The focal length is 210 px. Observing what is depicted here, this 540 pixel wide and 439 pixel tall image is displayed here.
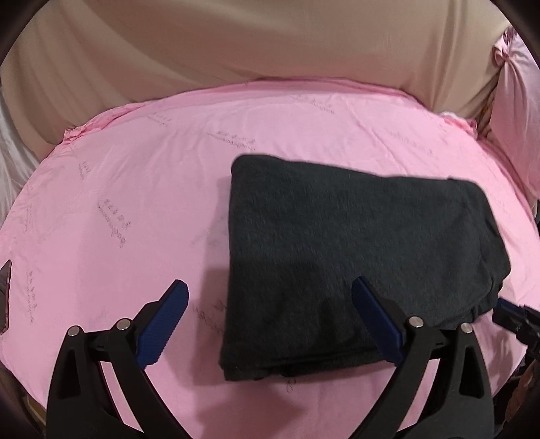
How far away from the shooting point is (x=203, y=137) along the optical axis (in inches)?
13.24

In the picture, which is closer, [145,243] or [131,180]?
[145,243]

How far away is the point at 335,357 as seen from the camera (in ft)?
0.372

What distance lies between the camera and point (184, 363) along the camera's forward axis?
0.130 m

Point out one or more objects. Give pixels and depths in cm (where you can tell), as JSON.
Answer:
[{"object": "beige curtain", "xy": [270, 44], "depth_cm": 31.3}, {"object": "pink sheet", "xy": [142, 189], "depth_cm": 25.9}, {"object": "dark grey pants", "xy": [358, 257], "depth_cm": 15.5}, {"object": "pink pillow", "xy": [516, 111]}]

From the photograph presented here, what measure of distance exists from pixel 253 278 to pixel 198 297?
0.193 feet

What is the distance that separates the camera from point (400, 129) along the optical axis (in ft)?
1.131

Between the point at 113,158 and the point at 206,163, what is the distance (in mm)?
234

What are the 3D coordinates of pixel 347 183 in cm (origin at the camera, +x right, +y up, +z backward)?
(8.5, 3.9, -20.7)

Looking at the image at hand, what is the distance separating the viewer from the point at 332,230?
6.83 inches

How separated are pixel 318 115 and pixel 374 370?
0.411m

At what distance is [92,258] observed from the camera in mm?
186

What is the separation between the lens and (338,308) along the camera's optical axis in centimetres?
13.0

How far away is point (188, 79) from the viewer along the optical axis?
39.3cm

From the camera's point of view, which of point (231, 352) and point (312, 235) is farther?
point (312, 235)

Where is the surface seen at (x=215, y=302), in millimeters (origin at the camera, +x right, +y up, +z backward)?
(-44, -69, -163)

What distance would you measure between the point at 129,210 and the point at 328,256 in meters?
0.249

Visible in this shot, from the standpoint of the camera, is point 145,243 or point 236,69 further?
point 236,69
